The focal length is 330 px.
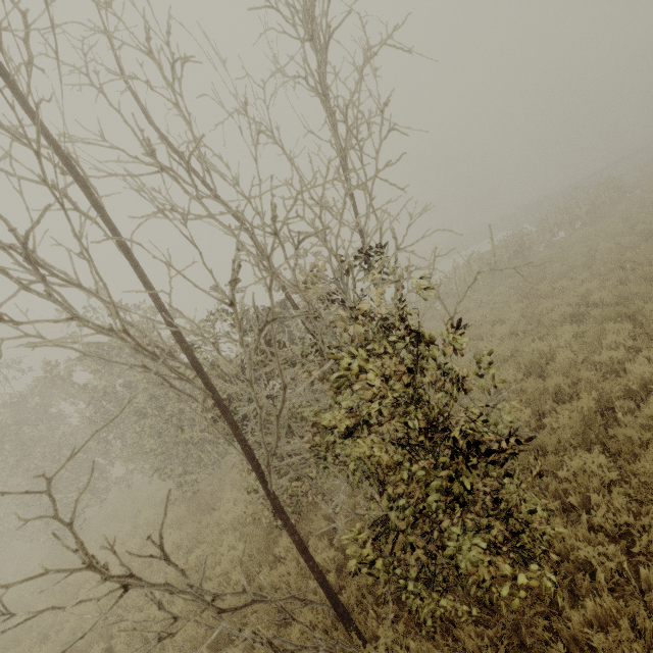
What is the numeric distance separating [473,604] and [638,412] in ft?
12.5

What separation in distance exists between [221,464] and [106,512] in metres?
6.42

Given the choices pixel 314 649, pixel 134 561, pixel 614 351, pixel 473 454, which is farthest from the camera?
pixel 134 561

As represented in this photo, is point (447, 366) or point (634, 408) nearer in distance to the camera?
point (447, 366)

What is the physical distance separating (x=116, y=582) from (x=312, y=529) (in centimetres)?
429

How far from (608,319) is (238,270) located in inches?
360

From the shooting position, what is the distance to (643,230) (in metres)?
11.9

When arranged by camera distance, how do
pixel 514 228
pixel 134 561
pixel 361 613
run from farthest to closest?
1. pixel 514 228
2. pixel 134 561
3. pixel 361 613

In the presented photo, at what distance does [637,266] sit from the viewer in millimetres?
9828

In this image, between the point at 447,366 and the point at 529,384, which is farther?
the point at 529,384

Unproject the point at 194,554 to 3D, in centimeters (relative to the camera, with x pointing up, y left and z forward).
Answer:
(-498, 288, 712)

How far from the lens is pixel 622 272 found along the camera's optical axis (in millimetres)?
9789

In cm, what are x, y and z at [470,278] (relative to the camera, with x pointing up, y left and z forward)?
(255, -761, 1720)

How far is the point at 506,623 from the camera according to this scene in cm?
332

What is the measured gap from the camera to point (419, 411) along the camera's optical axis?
8.95 ft

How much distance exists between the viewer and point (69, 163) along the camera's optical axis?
3.18m

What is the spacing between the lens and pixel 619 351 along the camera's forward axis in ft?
20.9

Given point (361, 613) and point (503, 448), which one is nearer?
point (503, 448)

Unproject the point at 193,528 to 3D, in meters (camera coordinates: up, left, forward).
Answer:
(-4.93, 3.26, 7.99)

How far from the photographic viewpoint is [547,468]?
15.3ft
